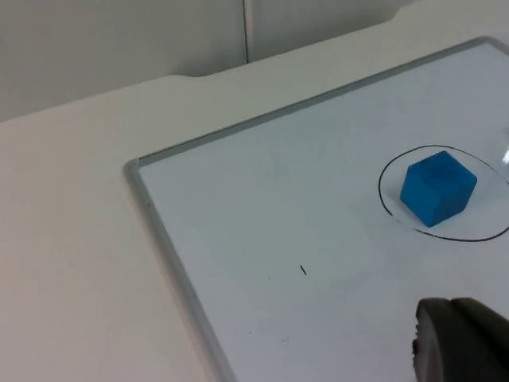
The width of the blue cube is 67 mm.
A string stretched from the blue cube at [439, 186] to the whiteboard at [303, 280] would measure 164 mm.
